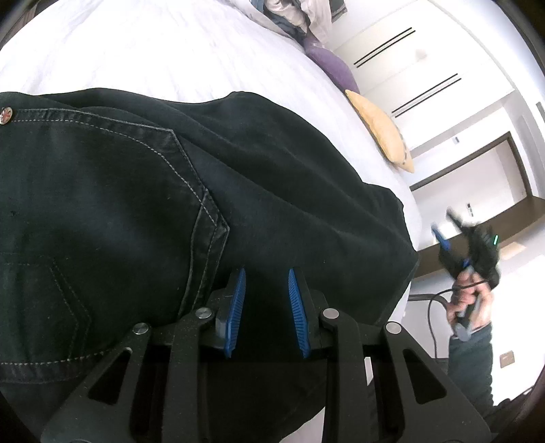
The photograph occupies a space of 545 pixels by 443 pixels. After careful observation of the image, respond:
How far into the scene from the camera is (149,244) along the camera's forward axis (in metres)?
0.090

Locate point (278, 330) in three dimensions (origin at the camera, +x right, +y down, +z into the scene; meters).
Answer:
(0.007, 0.067, 0.121)

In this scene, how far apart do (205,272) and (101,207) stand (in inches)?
2.52

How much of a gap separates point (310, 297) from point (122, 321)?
90 millimetres

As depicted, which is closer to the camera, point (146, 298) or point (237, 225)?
point (146, 298)

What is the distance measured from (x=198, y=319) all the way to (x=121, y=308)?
41 mm

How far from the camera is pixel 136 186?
9.3 cm

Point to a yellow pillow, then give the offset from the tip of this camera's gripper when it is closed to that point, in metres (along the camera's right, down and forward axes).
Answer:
[381, 133], offset (0.444, -0.387, 0.552)

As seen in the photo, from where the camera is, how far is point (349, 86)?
756 mm

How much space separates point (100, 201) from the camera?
0.079 meters

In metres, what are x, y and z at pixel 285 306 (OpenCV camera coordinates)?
(0.011, 0.053, 0.129)

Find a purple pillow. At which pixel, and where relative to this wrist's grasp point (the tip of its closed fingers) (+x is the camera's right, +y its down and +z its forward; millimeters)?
(330, 64), offset (279, -736, 580)

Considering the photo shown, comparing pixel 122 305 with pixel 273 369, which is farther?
pixel 273 369

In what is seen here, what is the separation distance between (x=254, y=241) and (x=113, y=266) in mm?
82

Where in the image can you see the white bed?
[170, 51]

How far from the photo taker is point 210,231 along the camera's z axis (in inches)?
4.41

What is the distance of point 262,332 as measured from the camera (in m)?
0.116

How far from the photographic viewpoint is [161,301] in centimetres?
8.9

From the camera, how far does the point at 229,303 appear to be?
84 millimetres

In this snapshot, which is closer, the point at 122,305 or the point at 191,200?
the point at 122,305
